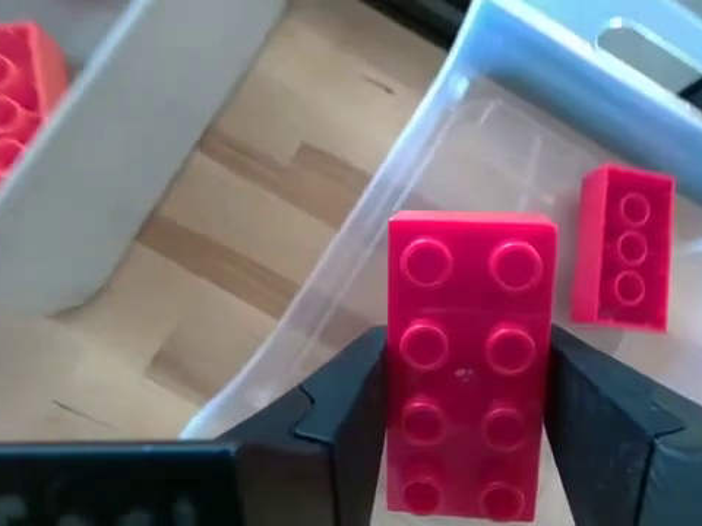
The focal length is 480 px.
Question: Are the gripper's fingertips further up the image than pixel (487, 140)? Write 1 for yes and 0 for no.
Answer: 0

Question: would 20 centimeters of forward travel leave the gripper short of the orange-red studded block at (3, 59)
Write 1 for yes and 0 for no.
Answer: 0

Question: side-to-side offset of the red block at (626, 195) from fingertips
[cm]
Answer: 7.4 centimeters to the right

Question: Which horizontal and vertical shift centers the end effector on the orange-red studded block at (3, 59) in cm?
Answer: 15.7 centimeters to the left and 6.5 centimeters up

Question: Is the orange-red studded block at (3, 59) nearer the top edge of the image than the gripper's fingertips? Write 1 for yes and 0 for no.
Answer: 1

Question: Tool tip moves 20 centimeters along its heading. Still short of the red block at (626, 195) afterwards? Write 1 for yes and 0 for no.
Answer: 0

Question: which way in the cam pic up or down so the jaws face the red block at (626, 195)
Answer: up

